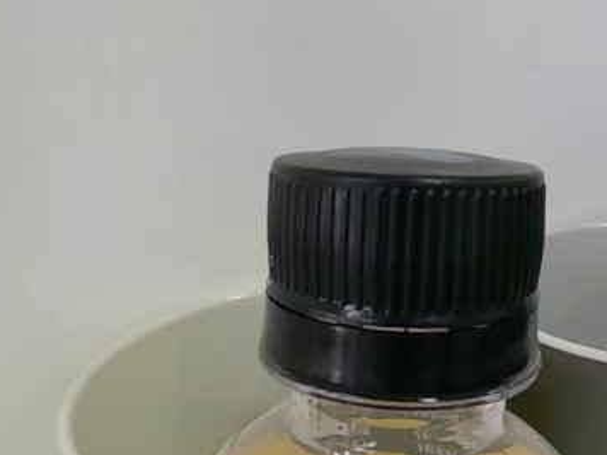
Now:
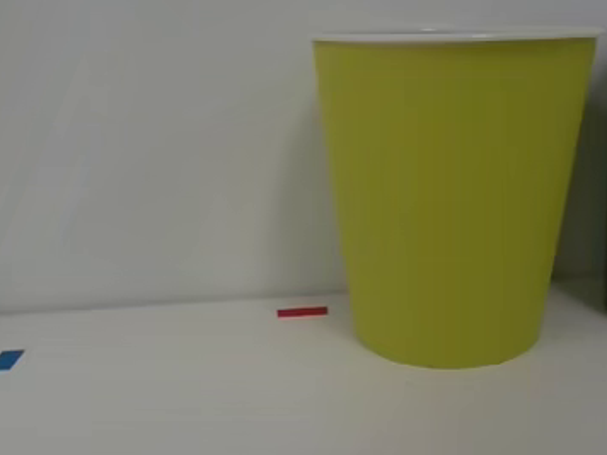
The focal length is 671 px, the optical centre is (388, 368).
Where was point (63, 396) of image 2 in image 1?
out of view
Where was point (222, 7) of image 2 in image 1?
out of view
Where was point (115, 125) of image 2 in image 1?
out of view
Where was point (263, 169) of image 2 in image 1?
out of view
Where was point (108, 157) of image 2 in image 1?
out of view
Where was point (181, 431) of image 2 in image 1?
out of view
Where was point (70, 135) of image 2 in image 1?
out of view
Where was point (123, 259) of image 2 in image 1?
out of view
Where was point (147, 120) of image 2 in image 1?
out of view
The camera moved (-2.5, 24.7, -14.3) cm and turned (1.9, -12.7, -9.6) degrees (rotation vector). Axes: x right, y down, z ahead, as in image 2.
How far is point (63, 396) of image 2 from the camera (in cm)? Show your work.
Same point in image 1: out of view, so can't triangulate
Depth ≈ 48.3 cm
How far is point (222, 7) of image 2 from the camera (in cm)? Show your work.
Same point in image 1: out of view, so can't triangulate
Depth ≈ 52.9 cm
